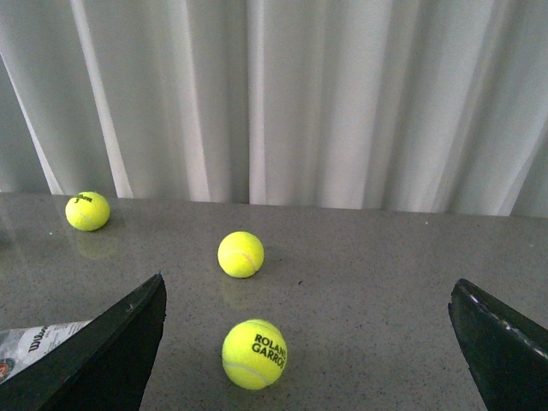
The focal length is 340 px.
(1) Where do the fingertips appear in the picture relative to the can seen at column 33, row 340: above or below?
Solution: above
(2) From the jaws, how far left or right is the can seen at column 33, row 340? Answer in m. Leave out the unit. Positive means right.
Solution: -0.244
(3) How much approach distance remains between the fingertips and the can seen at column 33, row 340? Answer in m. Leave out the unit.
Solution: 0.146
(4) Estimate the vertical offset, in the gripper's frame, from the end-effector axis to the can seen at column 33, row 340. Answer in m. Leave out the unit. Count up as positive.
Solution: -0.207
